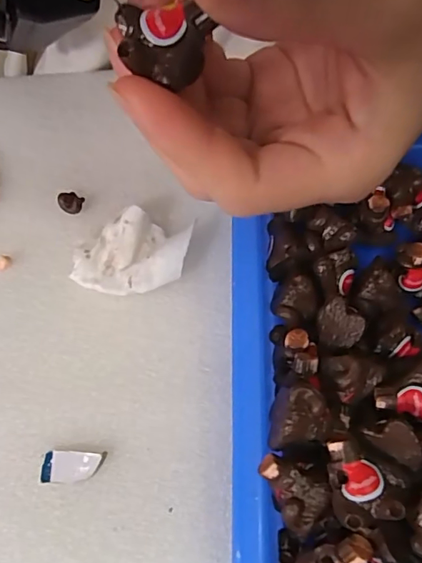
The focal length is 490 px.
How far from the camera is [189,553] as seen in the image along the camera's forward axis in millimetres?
162

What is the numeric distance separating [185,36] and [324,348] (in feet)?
0.359

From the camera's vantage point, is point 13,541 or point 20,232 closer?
point 13,541

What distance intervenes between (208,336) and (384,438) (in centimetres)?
8.0

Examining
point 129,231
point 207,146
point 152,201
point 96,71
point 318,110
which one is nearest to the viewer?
point 207,146

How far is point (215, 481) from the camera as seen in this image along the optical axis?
0.172m

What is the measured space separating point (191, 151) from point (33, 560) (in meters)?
0.145

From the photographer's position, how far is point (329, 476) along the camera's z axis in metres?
0.140

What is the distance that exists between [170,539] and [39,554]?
0.148ft

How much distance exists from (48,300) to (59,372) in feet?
0.107

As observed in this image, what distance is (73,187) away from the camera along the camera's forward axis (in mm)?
231

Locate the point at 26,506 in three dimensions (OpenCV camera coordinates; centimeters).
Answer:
(-6.6, 8.0, 17.1)

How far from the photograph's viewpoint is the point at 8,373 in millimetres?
193

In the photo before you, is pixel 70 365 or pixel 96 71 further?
pixel 96 71

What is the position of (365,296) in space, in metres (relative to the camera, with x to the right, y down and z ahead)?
(0.057, 0.006, 0.182)

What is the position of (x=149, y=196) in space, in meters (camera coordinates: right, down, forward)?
(-0.028, -0.039, 0.227)

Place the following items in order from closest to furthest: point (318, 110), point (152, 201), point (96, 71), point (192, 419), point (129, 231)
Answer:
point (318, 110) < point (192, 419) < point (129, 231) < point (152, 201) < point (96, 71)

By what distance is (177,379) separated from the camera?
189 mm

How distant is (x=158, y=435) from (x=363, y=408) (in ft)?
0.244

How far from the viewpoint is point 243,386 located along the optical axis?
161 mm

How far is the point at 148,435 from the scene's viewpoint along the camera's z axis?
0.591 feet

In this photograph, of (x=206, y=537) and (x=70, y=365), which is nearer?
(x=206, y=537)

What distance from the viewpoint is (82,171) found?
0.234 metres
